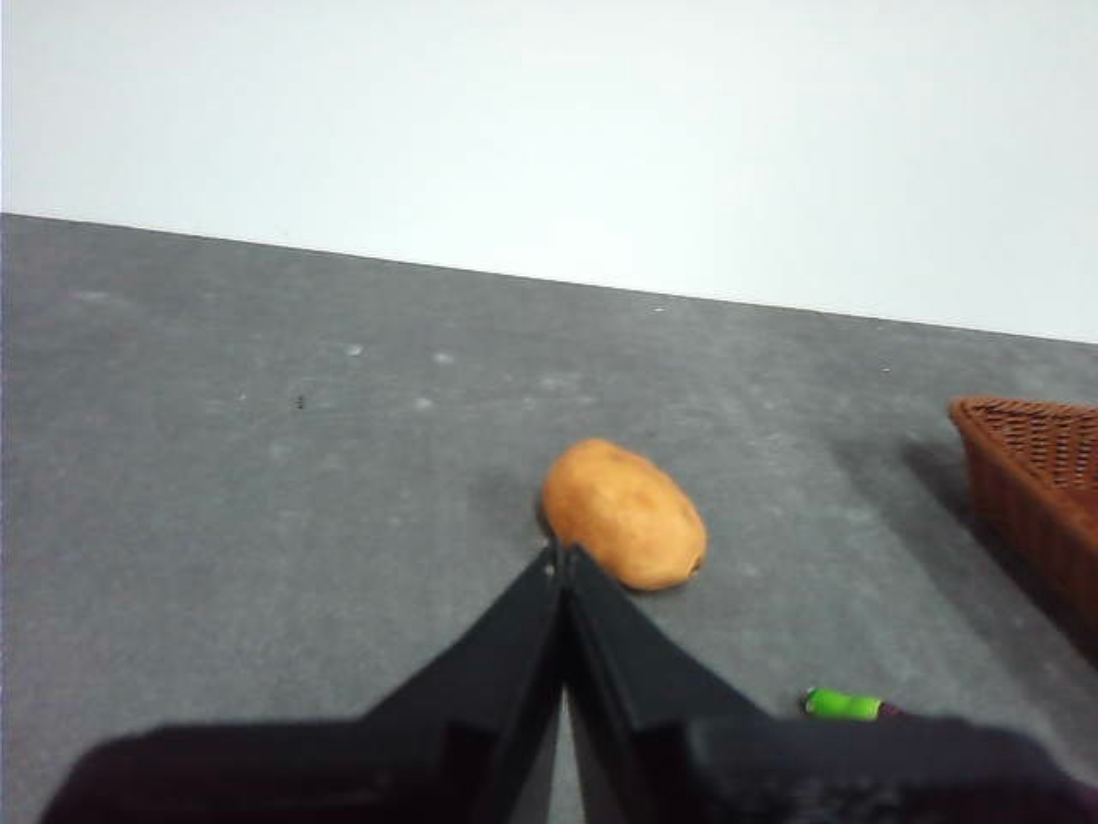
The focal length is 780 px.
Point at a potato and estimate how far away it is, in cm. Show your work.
Pixel: (623, 512)
Endpoints: (554, 464), (699, 567)
Apparent size = √((699 - 554)² + (567 - 464)²) = 178 px
Physical size ≈ 9.1 cm
Depth = focal length · physical size / apparent size = 780 · 9.1 / 178 = 39.9 cm
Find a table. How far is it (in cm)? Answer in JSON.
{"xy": [256, 428], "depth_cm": 45.8}
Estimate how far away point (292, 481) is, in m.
0.420
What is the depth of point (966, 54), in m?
0.729
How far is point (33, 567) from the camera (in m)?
0.335
